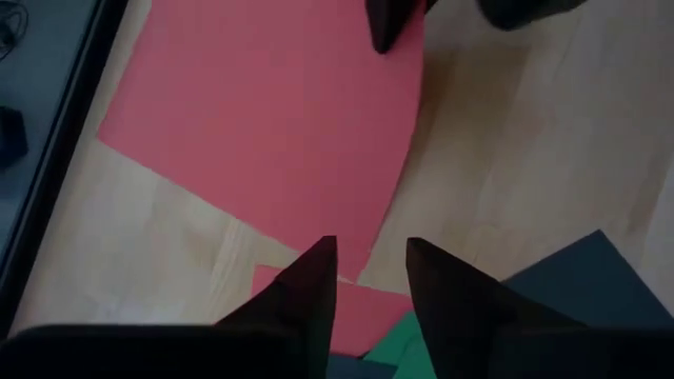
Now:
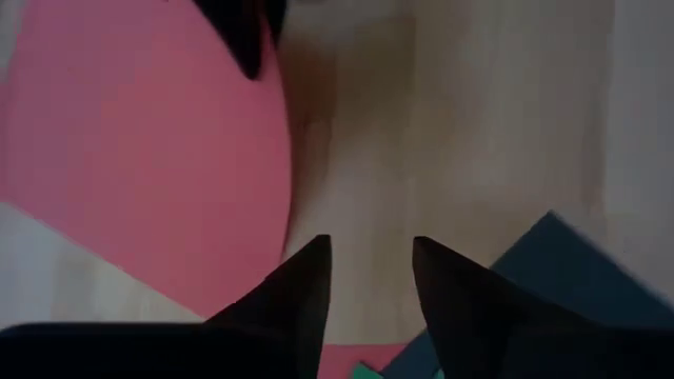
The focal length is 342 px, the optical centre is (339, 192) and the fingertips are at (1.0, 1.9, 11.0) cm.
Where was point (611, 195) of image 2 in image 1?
[652, 227]
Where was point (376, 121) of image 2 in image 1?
[472, 130]
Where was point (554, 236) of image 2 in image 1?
[595, 249]
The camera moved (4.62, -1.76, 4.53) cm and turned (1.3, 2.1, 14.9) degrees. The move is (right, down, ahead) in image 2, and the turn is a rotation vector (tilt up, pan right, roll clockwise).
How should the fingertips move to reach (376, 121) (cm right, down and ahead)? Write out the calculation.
Same point in image 1: (472, 130)
Lens distortion: small
Without the rotation = (472, 130) rotated by (-1.3, -2.1, -14.9) degrees = (438, 109)
Shift in x = 438 - 376 = 62 px
Pixels from centre = 438 - 339 = 99 px
Depth = (focal length · move right - pixels from centre · move ahead) / shift = (342 · 4.62 - 99 · 4.53) / 62 = (1580.04 - 448.47) / 62 = 1131.57 / 62 = 18.3 cm
Right of the camera = (x - centre x) · depth / focal length = (376 - 339) · 18.3 / 342 = 2.0 cm
Down from the camera = (y - centre y) · depth / focal length = (121 - 192) · 18.3 / 342 = -3.8 cm
Offset = (right, down, depth) - fingertips = (2.0, -3.8, 18.3) - (1.0, 1.9, 11.0) = (1.0, -5.7, 7.3) cm
If I closed now, would that point be between the fingertips? no
